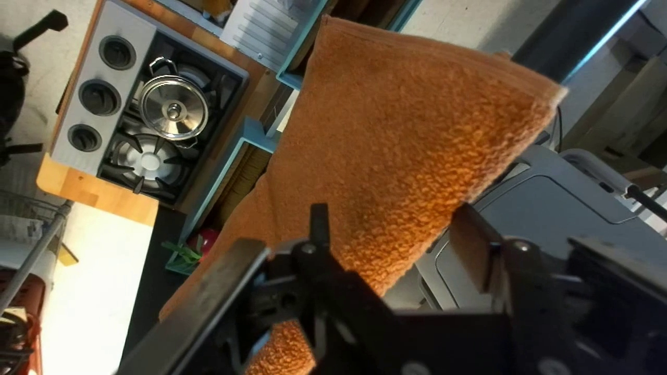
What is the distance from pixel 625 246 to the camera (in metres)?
0.688

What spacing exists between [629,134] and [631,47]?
0.273 metres

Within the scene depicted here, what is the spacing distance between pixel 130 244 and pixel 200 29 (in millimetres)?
1026

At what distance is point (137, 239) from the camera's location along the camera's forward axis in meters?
1.329

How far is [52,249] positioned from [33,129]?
364mm

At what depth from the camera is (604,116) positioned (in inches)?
47.32

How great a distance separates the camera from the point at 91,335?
151.9cm

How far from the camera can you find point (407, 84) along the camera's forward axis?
0.162 m

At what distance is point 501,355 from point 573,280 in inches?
1.95

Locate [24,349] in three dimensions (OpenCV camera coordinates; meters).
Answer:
(-0.806, 0.424, 1.001)

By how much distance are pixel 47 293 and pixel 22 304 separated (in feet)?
0.491

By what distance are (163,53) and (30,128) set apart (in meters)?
0.852

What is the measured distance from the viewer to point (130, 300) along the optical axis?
1460 millimetres

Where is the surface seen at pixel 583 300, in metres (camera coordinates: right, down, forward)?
(0.078, 0.035, 0.119)

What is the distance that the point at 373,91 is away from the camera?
18.0cm

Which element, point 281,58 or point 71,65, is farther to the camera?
point 71,65

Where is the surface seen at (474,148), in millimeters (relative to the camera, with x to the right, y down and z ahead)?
(51, -14, 138)

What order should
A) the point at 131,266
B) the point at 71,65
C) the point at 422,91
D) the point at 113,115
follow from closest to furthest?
the point at 422,91 → the point at 113,115 → the point at 71,65 → the point at 131,266

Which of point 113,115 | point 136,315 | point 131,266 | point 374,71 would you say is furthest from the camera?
point 131,266

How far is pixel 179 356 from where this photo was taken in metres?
0.080

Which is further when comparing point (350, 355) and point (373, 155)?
point (373, 155)

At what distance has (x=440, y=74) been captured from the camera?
149 millimetres
